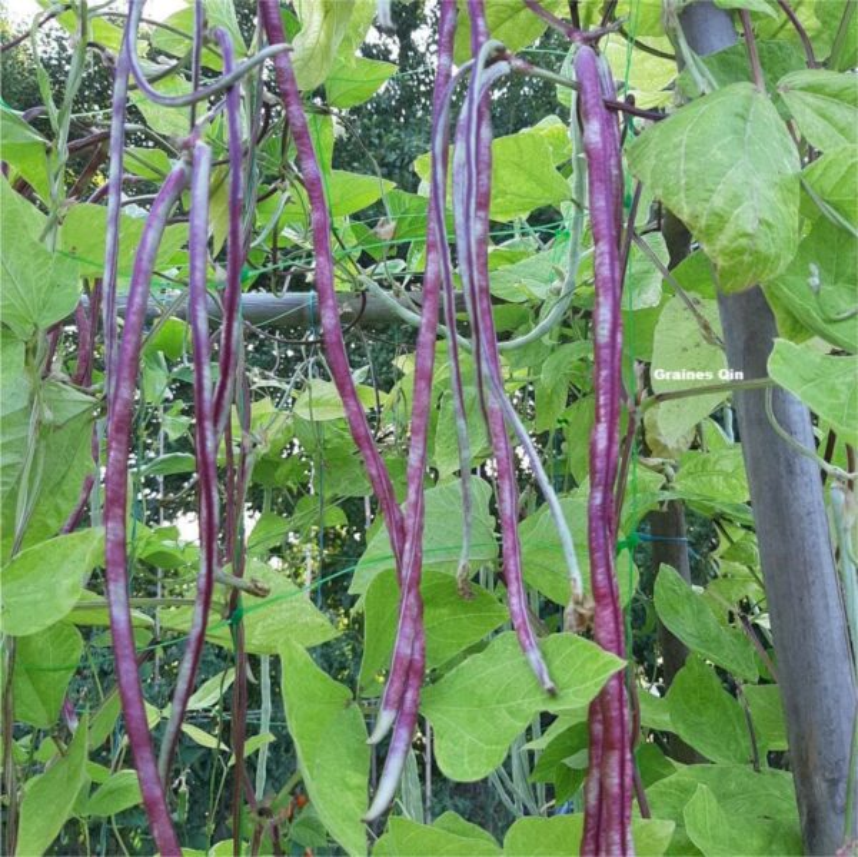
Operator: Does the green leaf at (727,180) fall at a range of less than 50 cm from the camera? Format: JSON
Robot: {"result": false}
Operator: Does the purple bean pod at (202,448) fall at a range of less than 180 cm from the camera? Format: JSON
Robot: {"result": true}
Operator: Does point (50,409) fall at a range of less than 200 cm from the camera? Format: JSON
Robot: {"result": true}
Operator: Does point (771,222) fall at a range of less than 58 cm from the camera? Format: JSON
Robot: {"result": false}
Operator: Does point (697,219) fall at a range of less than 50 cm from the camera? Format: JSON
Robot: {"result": false}
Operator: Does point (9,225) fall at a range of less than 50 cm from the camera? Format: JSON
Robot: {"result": false}
